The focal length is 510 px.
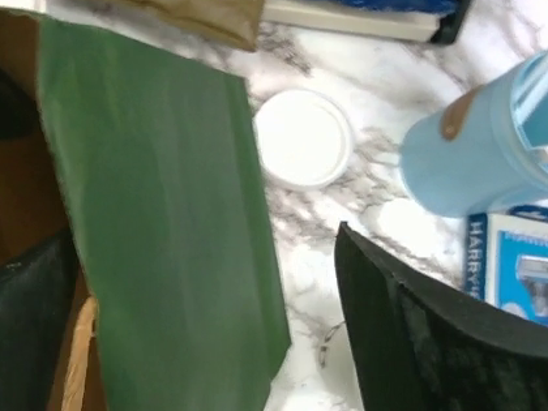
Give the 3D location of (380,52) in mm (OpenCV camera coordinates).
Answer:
(108, -156, 527)

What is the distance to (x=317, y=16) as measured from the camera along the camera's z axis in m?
0.48

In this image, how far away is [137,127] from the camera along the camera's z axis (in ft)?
0.54

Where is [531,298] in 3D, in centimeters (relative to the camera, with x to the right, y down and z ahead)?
(23.5, 8.4, 49.5)

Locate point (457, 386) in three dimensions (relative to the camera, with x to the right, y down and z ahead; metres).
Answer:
(0.027, 0.026, 0.079)

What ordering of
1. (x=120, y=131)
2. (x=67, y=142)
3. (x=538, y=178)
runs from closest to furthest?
(x=67, y=142)
(x=120, y=131)
(x=538, y=178)

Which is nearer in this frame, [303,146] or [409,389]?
[409,389]

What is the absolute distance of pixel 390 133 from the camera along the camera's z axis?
0.52 m

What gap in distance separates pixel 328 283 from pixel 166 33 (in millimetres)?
277

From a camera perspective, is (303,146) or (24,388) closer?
(24,388)

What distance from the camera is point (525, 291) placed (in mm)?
494

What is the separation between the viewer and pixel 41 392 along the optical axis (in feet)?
0.39

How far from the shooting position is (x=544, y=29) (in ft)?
1.93

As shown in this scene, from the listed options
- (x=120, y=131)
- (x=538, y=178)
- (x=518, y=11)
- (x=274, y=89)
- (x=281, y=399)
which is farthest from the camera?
(x=518, y=11)

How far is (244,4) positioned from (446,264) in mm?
307

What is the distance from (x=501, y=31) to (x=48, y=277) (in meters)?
0.58

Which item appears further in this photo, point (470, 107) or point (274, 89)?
point (274, 89)

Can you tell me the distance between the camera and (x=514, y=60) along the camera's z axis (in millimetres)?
571

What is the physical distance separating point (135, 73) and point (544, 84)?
0.34m

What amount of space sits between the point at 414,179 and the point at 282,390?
8.96 inches

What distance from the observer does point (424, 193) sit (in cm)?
49.7

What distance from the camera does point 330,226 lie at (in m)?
0.48
